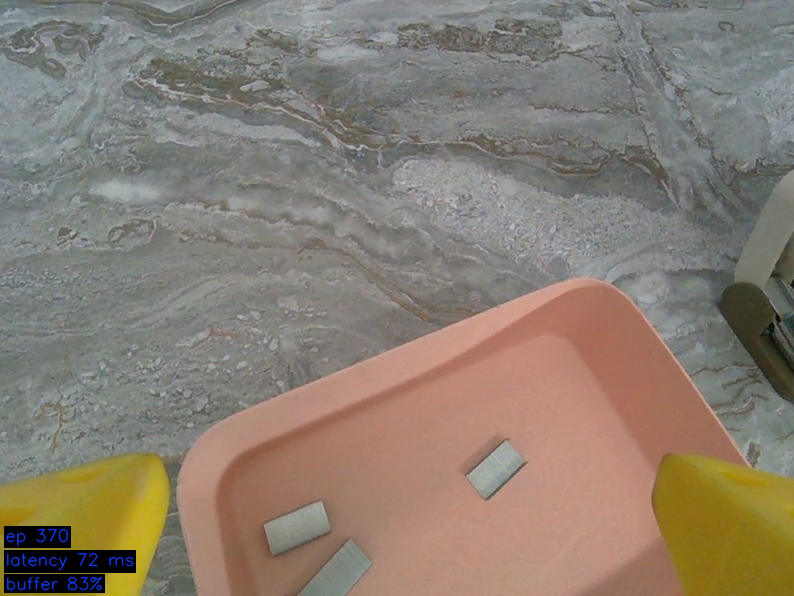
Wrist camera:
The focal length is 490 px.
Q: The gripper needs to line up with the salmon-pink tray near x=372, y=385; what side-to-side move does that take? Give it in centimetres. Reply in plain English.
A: Roughly 1.4 centimetres to the left for the salmon-pink tray near x=372, y=385.
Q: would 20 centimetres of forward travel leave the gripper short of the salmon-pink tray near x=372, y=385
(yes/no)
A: no
